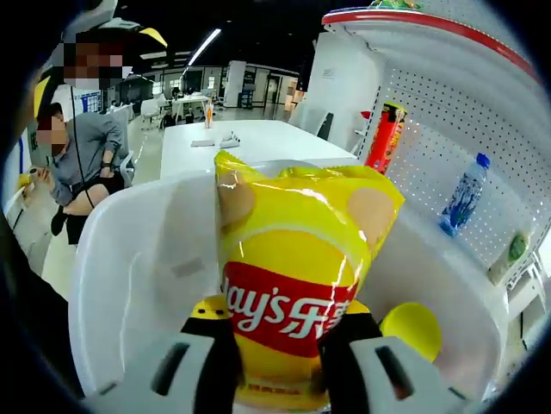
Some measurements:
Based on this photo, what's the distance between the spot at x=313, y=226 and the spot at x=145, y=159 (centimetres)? 338.1 cm.
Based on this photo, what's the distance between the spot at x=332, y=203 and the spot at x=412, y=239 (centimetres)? 29.3 cm.
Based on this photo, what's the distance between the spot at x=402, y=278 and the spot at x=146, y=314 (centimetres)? 36.6 cm.
